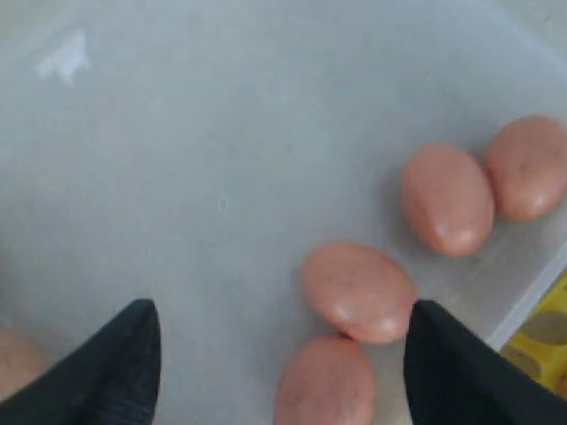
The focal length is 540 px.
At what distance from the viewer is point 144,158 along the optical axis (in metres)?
0.278

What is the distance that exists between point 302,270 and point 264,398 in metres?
0.067

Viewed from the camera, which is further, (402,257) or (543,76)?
(543,76)

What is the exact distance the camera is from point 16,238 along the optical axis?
26.5 cm

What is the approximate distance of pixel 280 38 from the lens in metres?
0.298

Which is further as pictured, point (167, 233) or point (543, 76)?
point (543, 76)

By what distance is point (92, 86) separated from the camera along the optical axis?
0.930 ft

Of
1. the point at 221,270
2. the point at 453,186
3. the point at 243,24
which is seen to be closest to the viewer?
the point at 453,186

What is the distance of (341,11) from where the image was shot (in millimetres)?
305

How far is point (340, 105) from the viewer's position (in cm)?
29.3

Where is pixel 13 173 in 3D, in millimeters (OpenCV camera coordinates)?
(-134, -19, 271)

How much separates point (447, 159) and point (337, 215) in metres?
0.065

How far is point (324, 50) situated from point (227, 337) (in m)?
0.163

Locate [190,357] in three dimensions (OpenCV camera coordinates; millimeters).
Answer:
(-45, 70, 262)

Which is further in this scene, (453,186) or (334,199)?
(334,199)

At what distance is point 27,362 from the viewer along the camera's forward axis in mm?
228

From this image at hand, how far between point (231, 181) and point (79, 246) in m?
0.081

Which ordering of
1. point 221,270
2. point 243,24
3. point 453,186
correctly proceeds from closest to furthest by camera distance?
point 453,186 → point 221,270 → point 243,24

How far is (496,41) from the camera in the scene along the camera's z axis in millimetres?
307

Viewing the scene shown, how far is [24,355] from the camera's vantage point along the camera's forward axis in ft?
0.749

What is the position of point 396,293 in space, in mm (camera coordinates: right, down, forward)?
(49, 35, 236)

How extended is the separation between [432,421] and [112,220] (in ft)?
0.671
